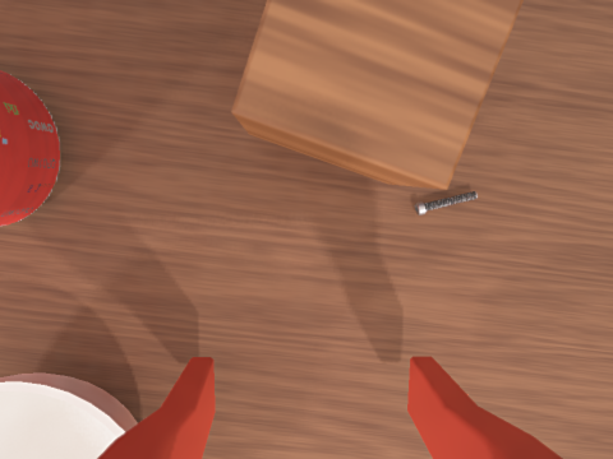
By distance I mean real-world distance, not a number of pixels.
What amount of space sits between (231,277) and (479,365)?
9.9 centimetres

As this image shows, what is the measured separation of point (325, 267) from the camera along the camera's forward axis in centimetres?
14.3

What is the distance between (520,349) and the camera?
0.501 ft

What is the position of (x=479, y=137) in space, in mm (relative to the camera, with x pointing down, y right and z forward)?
(-32, 60, 140)

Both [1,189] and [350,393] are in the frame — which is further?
[350,393]

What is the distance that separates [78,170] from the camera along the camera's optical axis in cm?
13.3

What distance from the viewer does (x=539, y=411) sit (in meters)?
0.157

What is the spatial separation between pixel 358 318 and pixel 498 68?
10.0cm

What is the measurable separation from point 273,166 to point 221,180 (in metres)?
0.019

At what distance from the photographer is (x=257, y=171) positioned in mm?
137

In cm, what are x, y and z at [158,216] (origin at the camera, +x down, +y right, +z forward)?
(-0.5, -5.3, 13.7)

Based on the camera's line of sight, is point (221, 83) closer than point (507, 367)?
Yes

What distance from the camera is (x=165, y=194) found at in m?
0.136

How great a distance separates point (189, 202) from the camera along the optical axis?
0.137 meters

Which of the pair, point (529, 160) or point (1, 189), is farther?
point (529, 160)

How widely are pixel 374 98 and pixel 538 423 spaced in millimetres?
147

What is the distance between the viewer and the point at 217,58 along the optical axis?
131 mm
